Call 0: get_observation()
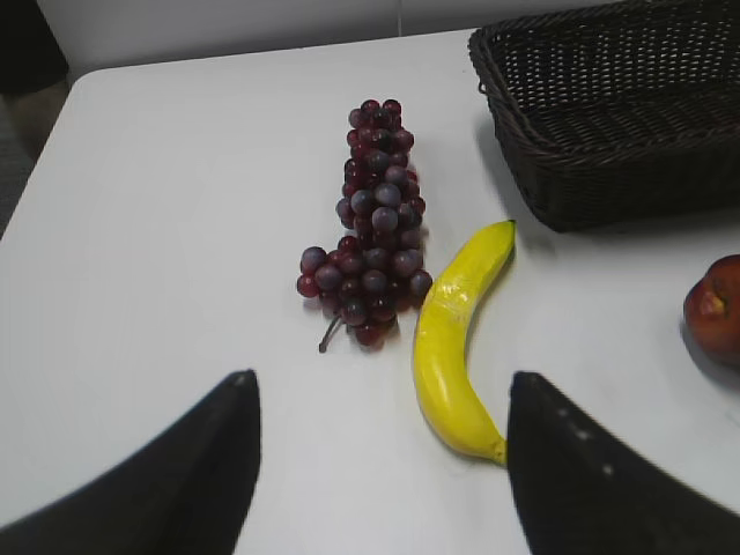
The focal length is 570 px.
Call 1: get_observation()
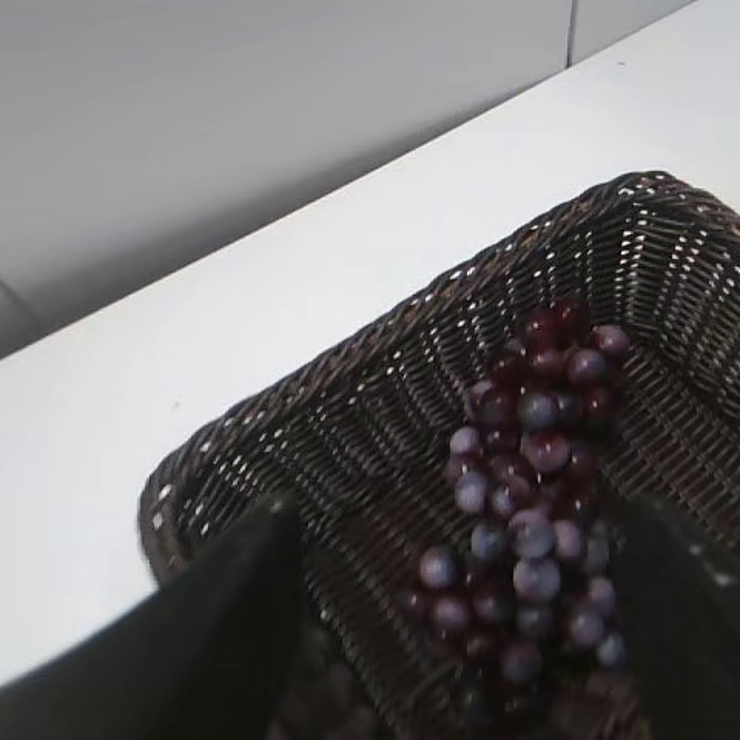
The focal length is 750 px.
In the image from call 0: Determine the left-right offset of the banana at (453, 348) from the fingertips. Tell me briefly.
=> My estimate is 1.8 inches to the right.
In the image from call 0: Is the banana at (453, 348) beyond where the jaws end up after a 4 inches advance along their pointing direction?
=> Yep
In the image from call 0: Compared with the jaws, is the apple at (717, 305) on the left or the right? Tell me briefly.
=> Confirmed: right.
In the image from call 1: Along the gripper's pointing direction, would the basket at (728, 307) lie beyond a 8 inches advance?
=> Yep
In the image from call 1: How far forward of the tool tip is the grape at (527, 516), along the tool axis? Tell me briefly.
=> Around 7.4 inches to go.
